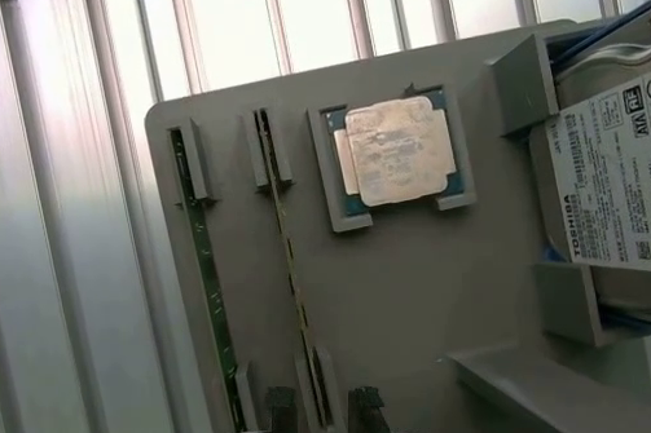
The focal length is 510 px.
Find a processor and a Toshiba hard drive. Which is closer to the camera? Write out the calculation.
Processor: pixel (396, 158), depth ~ 22.0 cm
Toshiba hard drive: pixel (636, 164), depth ~ 16.4 cm
Comparison: 16.4 < 22.0
Answer: Toshiba hard drive
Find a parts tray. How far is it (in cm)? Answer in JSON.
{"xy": [416, 306], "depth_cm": 23.4}
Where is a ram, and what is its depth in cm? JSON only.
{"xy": [289, 256], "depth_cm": 22.6}
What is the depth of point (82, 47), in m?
0.239
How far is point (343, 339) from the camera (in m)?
0.234
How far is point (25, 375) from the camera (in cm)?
24.0
